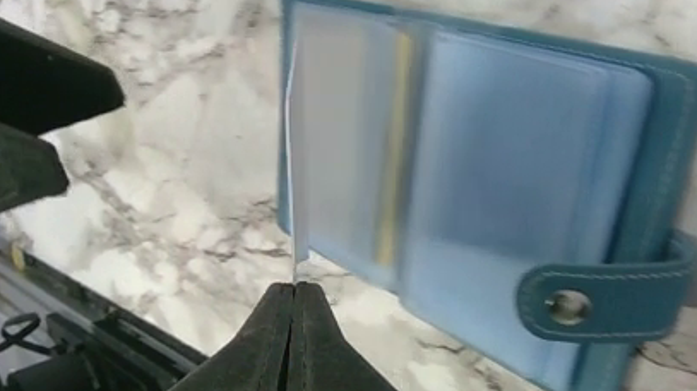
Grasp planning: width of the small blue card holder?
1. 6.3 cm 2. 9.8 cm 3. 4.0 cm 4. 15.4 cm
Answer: 2. 9.8 cm
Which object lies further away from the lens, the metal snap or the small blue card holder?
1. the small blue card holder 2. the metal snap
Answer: 1. the small blue card holder
